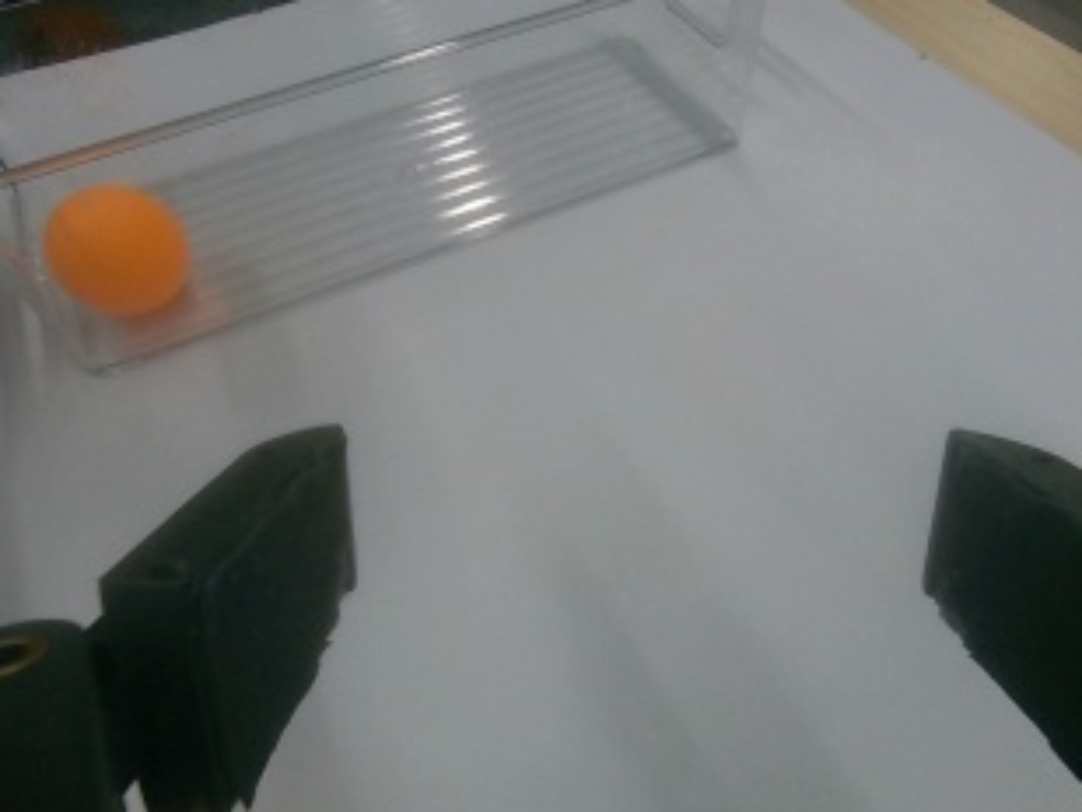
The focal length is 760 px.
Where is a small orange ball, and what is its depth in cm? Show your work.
Position in the image: (117, 250)
Edges: (47, 253), (190, 253)
Span in the image = 190 - 47 = 143 px
Actual span: about 4.3 cm
Distance = focal length * actual span / span in the image = 760 * 4.3 / 143 = 22.9 cm
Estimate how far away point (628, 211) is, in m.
0.28
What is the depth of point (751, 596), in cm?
19.7
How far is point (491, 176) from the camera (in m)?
0.29
